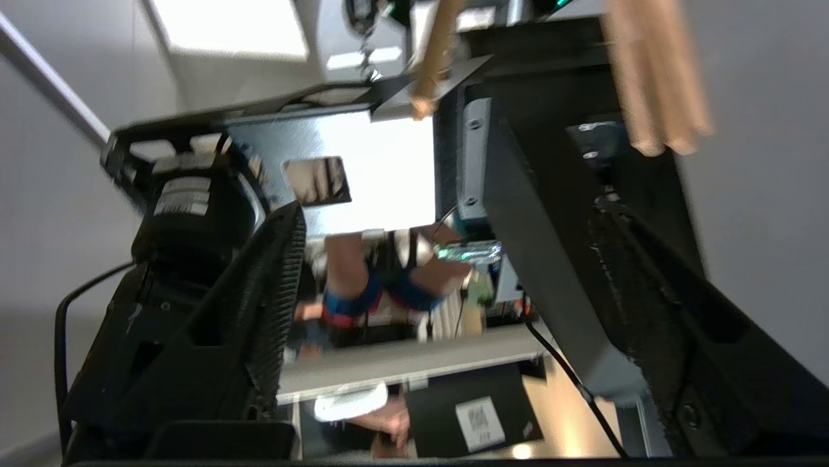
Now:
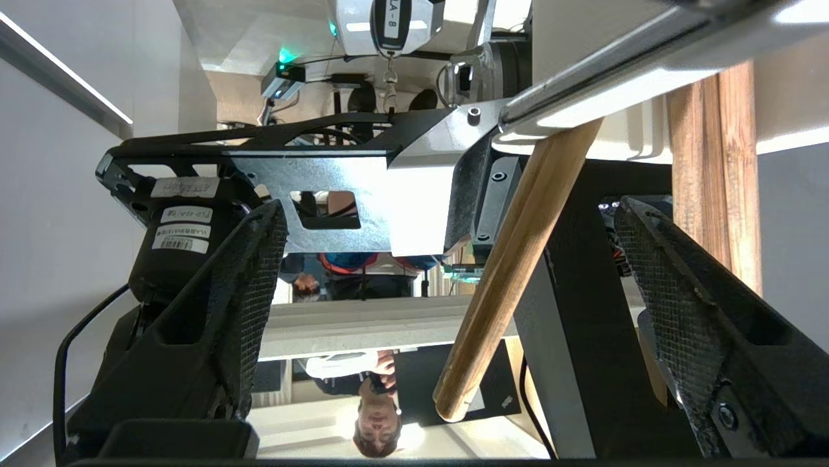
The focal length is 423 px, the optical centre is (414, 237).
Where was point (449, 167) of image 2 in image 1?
[428, 117]
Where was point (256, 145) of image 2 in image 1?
[249, 113]
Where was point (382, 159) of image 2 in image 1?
[365, 113]
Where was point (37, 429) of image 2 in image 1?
[38, 435]
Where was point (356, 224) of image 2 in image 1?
[347, 197]
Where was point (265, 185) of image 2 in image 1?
[259, 156]
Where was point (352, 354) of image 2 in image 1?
[360, 391]
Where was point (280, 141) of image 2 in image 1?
[271, 110]
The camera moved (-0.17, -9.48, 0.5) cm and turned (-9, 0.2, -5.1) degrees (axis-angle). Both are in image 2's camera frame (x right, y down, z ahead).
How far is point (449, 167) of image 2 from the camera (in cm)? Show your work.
Same point in image 1: (428, 117)
Lens distortion: small
Without the rotation = (428, 117) rotated by (9, -0.2, 5.1) degrees = (442, 43)
Shift in y = 43 - 167 = -124 px
Pixels from centre = 43 - 237 = -194 px
Depth = (focal length · move down - pixels from centre · move ahead) / shift = (423 · (-9.48) - (-194) · 0.5) / (-124) = (-4010.04 - (-97)) / (-124) = -3913.04 / (-124) = 31.6 cm
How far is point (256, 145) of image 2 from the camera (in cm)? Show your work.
Same point in image 1: (249, 113)
Lens distortion: small
Without the rotation = (249, 113) rotated by (9, -0.2, 5.1) degrees = (252, 21)
Shift in y = 21 - 145 = -124 px
Pixels from centre = 21 - 237 = -216 px
Depth = (focal length · move down - pixels from centre · move ahead) / shift = (423 · (-9.48) - (-216) · 0.5) / (-124) = (-4010.04 - (-108)) / (-124) = -3902.04 / (-124) = 31.5 cm
